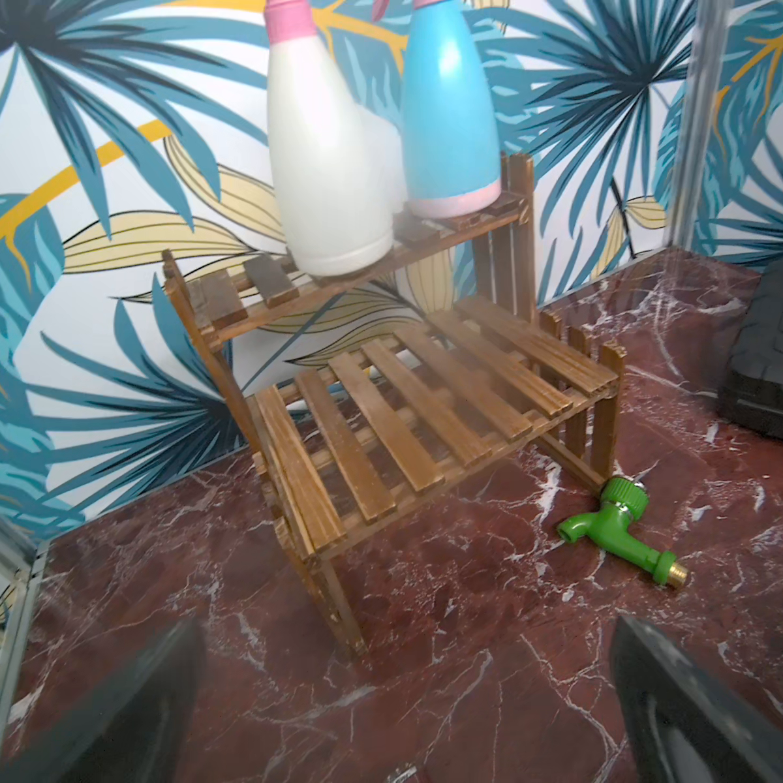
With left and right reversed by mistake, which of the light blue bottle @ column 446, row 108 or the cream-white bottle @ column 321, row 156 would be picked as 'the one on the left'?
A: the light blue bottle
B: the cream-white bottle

A

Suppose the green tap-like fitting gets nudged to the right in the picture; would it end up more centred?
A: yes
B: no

B

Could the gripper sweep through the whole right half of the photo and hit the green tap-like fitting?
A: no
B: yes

B

